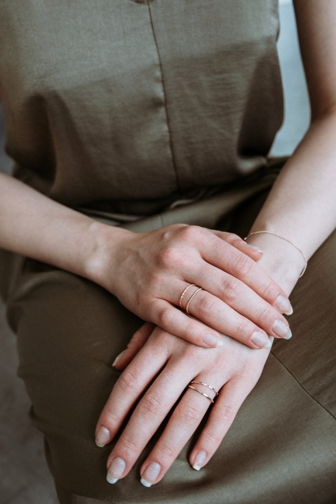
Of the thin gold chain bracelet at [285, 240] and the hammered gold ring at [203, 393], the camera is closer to the hammered gold ring.
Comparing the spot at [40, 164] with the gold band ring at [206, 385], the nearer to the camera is the gold band ring at [206, 385].
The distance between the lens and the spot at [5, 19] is 37cm.
